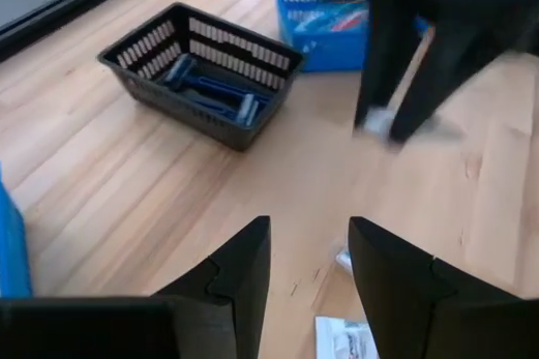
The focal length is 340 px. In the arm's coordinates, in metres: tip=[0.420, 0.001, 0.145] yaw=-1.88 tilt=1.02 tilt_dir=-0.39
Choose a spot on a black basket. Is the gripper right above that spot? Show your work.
Black basket: pixel (182, 31)
Spot straight below the gripper: (267, 338)
Error right in the picture ≈ -0.102 m
Error up in the picture ≈ 0.283 m
Picture right, in the arm's axes = (cos(yaw), sin(yaw)) = (cos(-1.88), sin(-1.88)) = (-0.304, -0.953)
Picture up, in the arm's axes = (-sin(yaw), cos(yaw)) = (0.953, -0.304)
Move = error right × picture right + error up × picture up = -0.102 × (-0.304, -0.953) + 0.283 × (0.953, -0.304) = (0.301, 0.011) m
Goal = tip + move = (0.420, 0.001) + (0.301, 0.011) = (0.721, 0.012) m
Distance to move = √(0.301² + 0.011²) = 0.301 m
Lined up (within 0.02 m)? 0.301 ≥ 0.02, so no
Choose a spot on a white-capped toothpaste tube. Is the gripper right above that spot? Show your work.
White-capped toothpaste tube: pixel (346, 342)
Spot straight below the gripper: (267, 338)
Error right in the picture ≈ 0.052 m
Error up in the picture ≈ -0.003 m
Picture right, in the arm's axes = (cos(yaw), sin(yaw)) = (cos(-1.88), sin(-1.88)) = (-0.304, -0.953)
Picture up, in the arm's axes = (-sin(yaw), cos(yaw)) = (0.953, -0.304)
Move = error right × picture right + error up × picture up = 0.052 × (-0.304, -0.953) + (-0.003) × (0.953, -0.304) = (-0.019, -0.049) m
Goal = tip + move = (0.420, 0.001) + (-0.019, -0.049) = (0.401, -0.048) m
Distance to move = √((-0.019)² + (-0.049)²) = 0.053 m
Lined up (within 0.02 m)? 0.053 ≥ 0.02, so no
